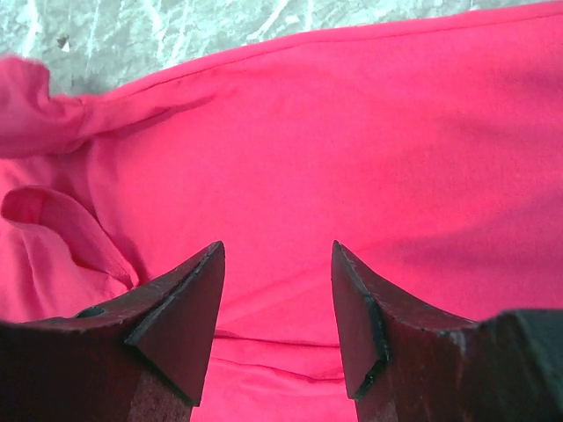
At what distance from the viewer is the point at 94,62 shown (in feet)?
0.938

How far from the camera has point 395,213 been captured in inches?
8.66

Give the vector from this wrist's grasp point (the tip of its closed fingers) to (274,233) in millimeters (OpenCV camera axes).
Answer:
(-4, -1, 95)

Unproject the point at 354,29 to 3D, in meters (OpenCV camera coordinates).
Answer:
(0.043, -0.116, 0.222)

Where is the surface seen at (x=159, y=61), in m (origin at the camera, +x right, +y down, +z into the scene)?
(-0.100, -0.115, 0.267)

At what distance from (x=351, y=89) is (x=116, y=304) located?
191 millimetres

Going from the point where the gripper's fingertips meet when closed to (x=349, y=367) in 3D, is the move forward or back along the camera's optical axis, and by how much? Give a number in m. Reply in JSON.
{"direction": "back", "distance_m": 0.047}

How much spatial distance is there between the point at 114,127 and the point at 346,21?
7.43 inches

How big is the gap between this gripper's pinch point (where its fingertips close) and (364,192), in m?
0.098

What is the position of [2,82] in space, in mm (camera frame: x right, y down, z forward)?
(-194, -86, 232)

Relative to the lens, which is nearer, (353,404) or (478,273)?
(353,404)

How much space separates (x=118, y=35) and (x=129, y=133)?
0.267ft

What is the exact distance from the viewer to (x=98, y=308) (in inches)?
3.14

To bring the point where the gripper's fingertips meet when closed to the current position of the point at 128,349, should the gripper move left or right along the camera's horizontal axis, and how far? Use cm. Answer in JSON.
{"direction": "left", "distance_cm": 2.5}

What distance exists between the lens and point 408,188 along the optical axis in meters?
0.217

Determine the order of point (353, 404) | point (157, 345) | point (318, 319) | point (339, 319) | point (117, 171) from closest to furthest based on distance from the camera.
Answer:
point (157, 345), point (353, 404), point (339, 319), point (318, 319), point (117, 171)

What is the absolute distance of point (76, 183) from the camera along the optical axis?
0.293 metres

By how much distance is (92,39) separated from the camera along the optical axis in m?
0.285

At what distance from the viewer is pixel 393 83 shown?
0.704 feet

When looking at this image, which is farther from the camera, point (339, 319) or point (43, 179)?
point (43, 179)

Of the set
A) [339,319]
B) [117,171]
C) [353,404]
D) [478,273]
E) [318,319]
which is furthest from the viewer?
[117,171]

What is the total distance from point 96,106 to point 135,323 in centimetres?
24.3

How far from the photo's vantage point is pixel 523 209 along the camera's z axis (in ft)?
0.650

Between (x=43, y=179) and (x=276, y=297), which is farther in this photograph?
(x=43, y=179)

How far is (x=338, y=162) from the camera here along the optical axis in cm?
22.9

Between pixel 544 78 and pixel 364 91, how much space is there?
3.89 inches

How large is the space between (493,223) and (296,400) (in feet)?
0.585
